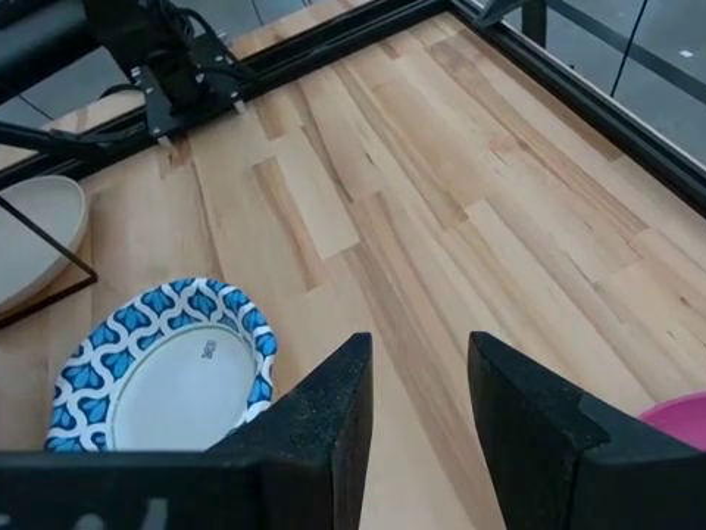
**Question:** How far away from the viewer does pixel [150, 426] sit?
(1) 39 cm
(2) 73 cm
**Answer:** 1

**Question:** What is the true 3D distance from pixel [665, 230] to pixel [441, 80]?
(1) 31 cm
(2) 57 cm
(3) 17 cm
**Answer:** 1

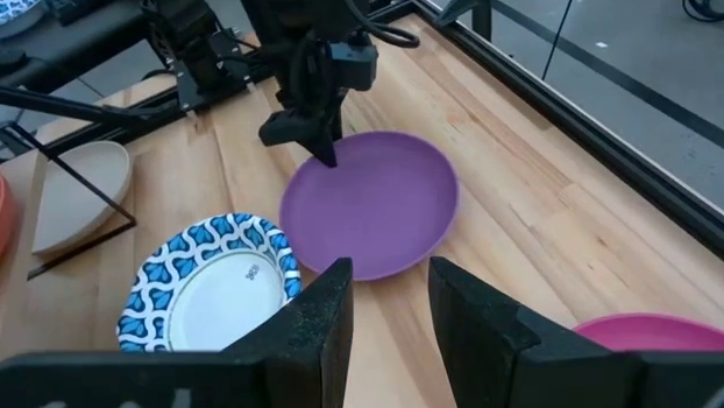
**Question:** How far away from the viewer does pixel [588, 245] sit?
(1) 35 cm
(2) 22 cm
**Answer:** 1

**Question:** What is the true 3D distance from pixel [601, 84] to pixel [432, 54]?
(1) 141 cm
(2) 86 cm
**Answer:** 1

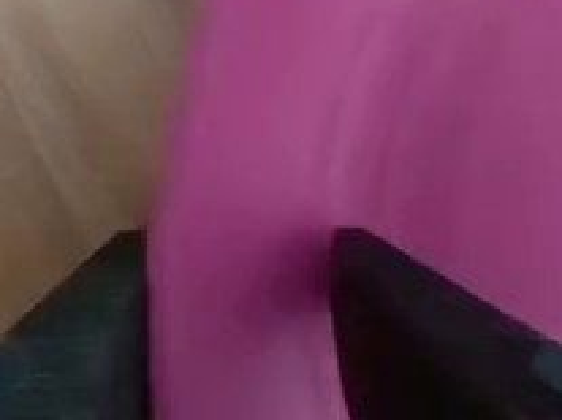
**Question:** How far away from the viewer does pixel [289, 345] sit?
(1) 4 cm
(2) 10 cm
(3) 7 cm
(4) 17 cm
**Answer:** 2

**Question:** What is the true 3D distance from pixel [490, 1] to pixel [283, 204]?
(1) 4 cm
(2) 6 cm
(3) 2 cm
(4) 1 cm
**Answer:** 1

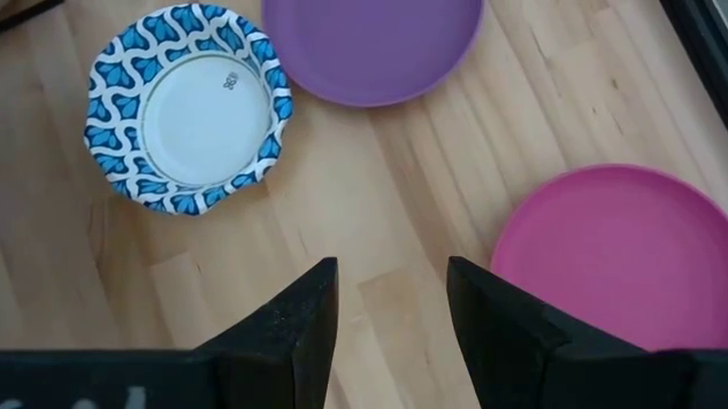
**Question:** How far away from the viewer does pixel [331, 195] sit?
(1) 34 cm
(2) 19 cm
**Answer:** 1

**Question:** What is the true 3D distance from pixel [696, 55] to pixel [682, 308]?
(1) 14 cm
(2) 21 cm
**Answer:** 2

